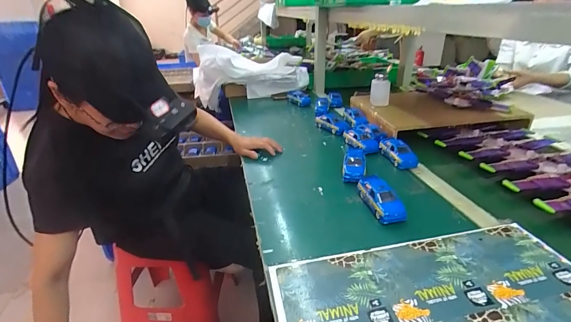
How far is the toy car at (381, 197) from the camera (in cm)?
63.4
